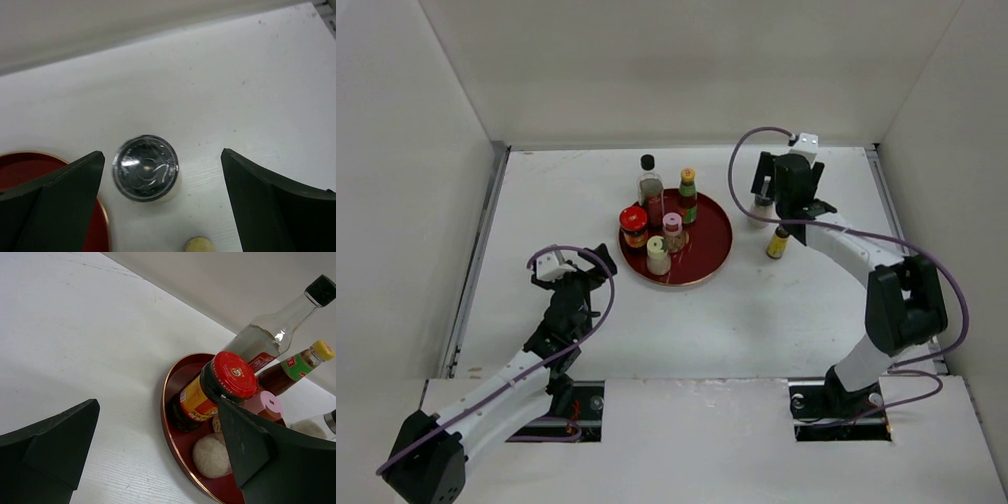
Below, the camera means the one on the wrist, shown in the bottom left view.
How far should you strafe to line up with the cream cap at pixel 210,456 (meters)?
0.073 meters right
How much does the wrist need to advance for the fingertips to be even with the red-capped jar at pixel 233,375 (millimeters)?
80 millimeters
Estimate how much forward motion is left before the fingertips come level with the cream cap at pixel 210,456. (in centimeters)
2.3 centimeters
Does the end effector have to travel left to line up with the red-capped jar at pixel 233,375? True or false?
False
